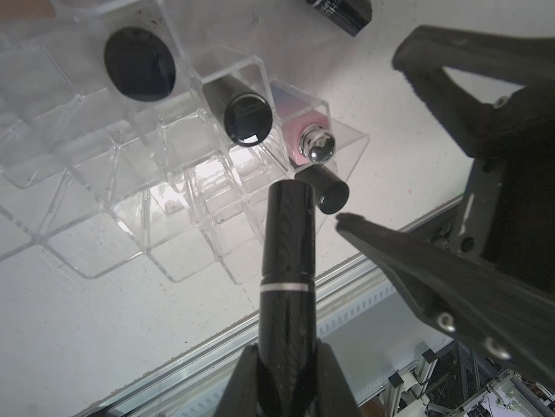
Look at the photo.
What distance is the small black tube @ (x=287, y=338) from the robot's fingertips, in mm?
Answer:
15 mm.
